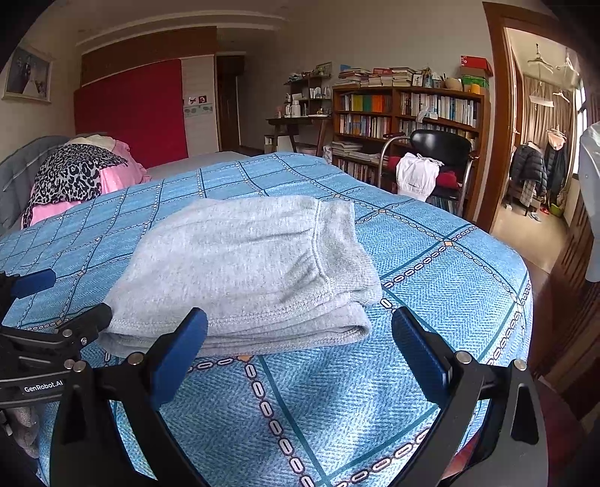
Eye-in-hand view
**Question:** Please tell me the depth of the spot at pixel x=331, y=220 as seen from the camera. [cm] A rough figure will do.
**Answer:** 23

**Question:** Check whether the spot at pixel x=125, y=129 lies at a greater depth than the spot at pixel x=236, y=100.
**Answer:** No

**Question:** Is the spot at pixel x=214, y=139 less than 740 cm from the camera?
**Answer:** Yes

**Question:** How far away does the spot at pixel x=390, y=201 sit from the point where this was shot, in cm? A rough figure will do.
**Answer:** 38

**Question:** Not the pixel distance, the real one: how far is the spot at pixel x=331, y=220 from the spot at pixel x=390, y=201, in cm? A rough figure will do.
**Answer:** 20

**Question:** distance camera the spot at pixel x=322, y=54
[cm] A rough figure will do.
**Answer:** 220

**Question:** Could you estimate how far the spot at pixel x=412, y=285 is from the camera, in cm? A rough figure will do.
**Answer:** 20

